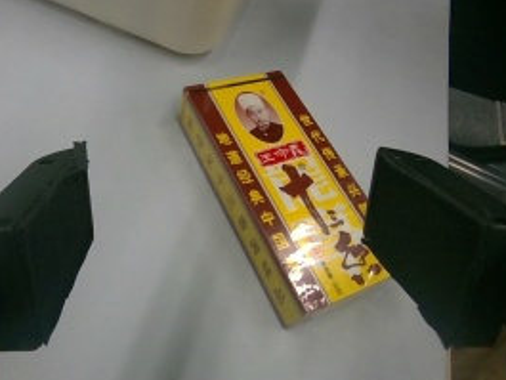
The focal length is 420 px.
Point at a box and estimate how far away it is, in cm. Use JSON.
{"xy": [293, 199], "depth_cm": 18.1}
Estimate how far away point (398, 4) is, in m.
0.339
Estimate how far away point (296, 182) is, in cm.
18.6
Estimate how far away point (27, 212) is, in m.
0.076
